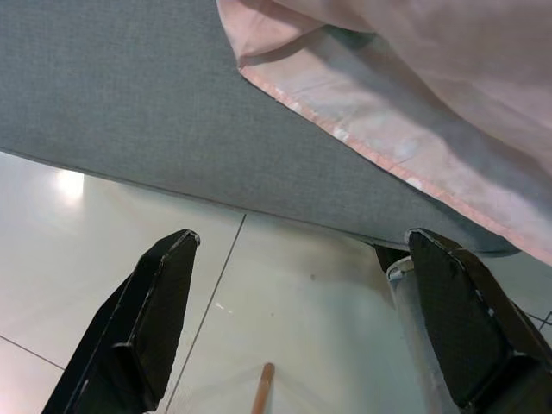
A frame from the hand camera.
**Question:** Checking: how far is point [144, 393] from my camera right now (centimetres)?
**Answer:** 7.6

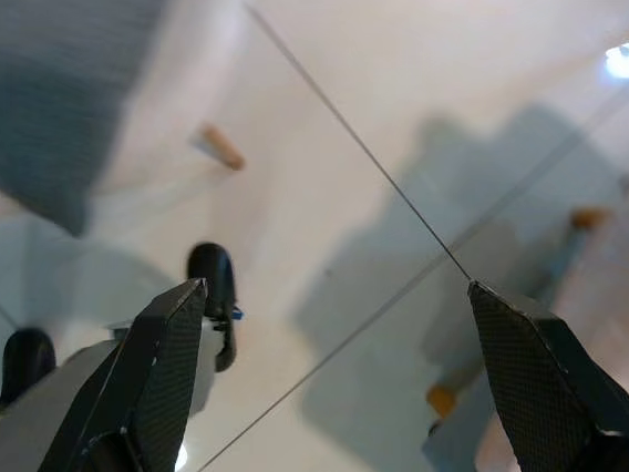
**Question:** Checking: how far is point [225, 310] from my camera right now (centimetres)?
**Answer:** 61.7

